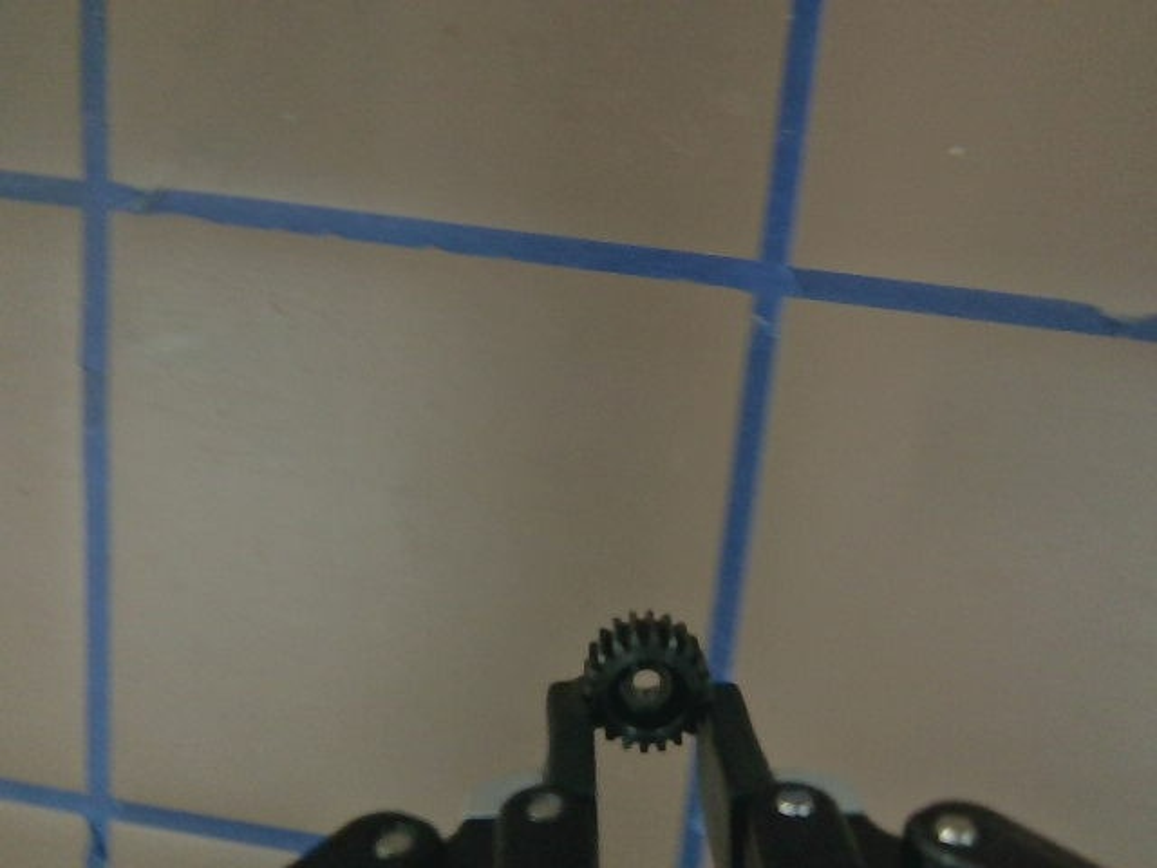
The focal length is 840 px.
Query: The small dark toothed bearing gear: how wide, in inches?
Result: 0.9 inches.
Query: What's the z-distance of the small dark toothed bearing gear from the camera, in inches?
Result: 6.6 inches.
